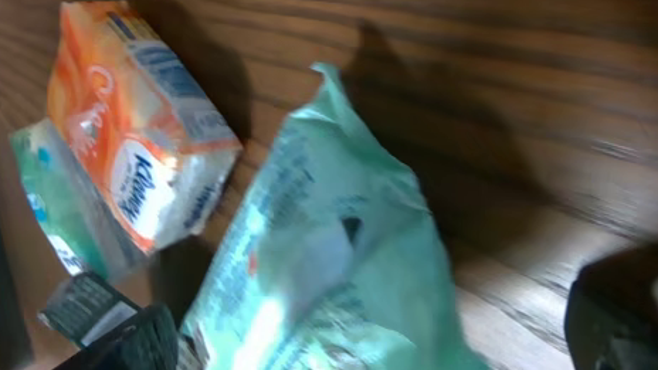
Operator: Depth comparison between pixel (x=80, y=27) and pixel (x=165, y=288): which is farther?
Robot: pixel (x=165, y=288)
Operator: Checking: how far is pixel (x=243, y=155) from my camera right now (millimetres)?
Robot: 153
Operator: Does pixel (x=377, y=70) or pixel (x=38, y=346) sit farther from the camera?
Robot: pixel (x=38, y=346)
Operator: What's the camera's distance to pixel (x=307, y=98) (millimetres)?
Robot: 125
Operator: What depth does the camera see pixel (x=73, y=367) at (millimetres)?
Robot: 71
